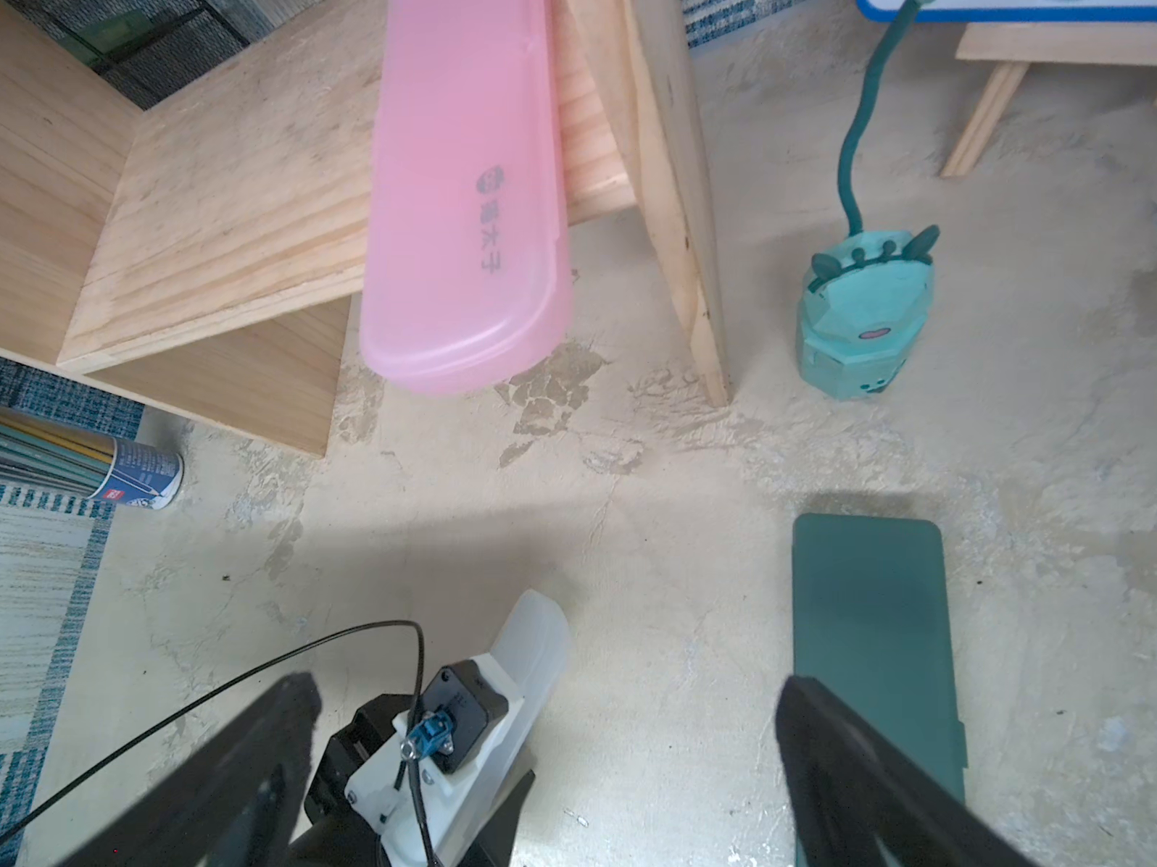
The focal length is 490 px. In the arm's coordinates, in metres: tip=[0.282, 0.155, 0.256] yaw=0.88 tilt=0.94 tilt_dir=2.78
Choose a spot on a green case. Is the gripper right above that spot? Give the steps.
Green case: at (870, 610)
Spot straight below the gripper: (709, 675)
Gap right in the image ≈ 0.090 m
Gap up in the image ≈ 0.031 m
Image right, in the arm's axes = (cos(yaw), sin(yaw)) = (cos(0.88), sin(0.88)) = (0.637, 0.771)
Image up, in the arm's axes = (-sin(yaw), cos(yaw)) = (-0.771, 0.637)
Move = gap right × image right + gap up × image up = 0.090 × (0.637, 0.771) + 0.031 × (-0.771, 0.637) = (0.033, 0.089) m
Goal = tip + move = (0.282, 0.155) + (0.033, 0.089) = (0.315, 0.244) m
Length of the move = √(0.033² + 0.089²) = 0.095 m
Lined up (within 0.02 m)? 0.095 ≥ 0.02, so no
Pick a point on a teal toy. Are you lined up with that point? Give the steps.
Teal toy: at (865, 300)
Spot straight below the gripper: (709, 675)
Gap right in the image ≈ 0.105 m
Gap up in the image ≈ 0.160 m
Image right, in the arm's axes = (cos(yaw), sin(yaw)) = (cos(0.88), sin(0.88)) = (0.637, 0.771)
Image up, in the arm's axes = (-sin(yaw), cos(yaw)) = (-0.771, 0.637)
Move = gap right × image right + gap up × image up = 0.105 × (0.637, 0.771) + 0.160 × (-0.771, 0.637) = (-0.056, 0.183) m
Goal = tip + move = (0.282, 0.155) + (-0.056, 0.183) = (0.226, 0.338) m
Length of the move = √((-0.056)² + 0.183²) = 0.191 m
Lined up (within 0.02 m)? 0.191 ≥ 0.02, so no
